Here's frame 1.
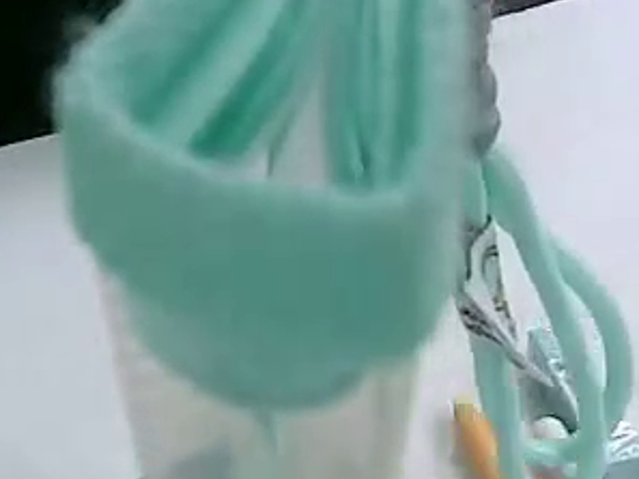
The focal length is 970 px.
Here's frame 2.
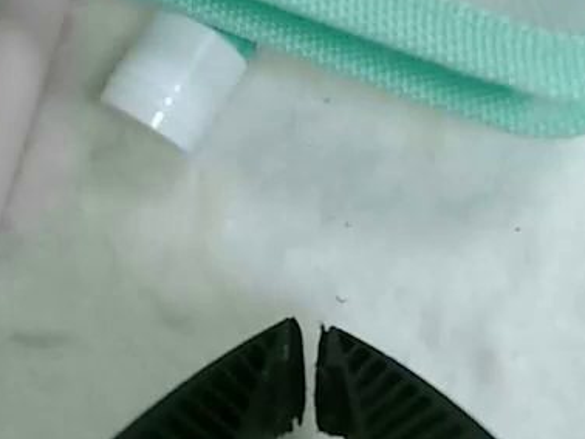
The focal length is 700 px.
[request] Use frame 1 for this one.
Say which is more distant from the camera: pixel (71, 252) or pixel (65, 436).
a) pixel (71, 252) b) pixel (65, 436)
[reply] a)
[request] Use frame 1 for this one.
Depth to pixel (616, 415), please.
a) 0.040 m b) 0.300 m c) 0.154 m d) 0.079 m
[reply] b)
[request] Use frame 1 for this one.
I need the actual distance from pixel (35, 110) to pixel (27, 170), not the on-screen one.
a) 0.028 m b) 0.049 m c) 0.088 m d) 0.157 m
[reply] d)
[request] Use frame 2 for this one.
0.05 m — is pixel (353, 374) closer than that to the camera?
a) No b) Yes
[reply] a)
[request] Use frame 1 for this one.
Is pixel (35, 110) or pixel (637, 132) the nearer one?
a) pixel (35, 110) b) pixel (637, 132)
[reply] b)
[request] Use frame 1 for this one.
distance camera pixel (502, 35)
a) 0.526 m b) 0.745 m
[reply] a)
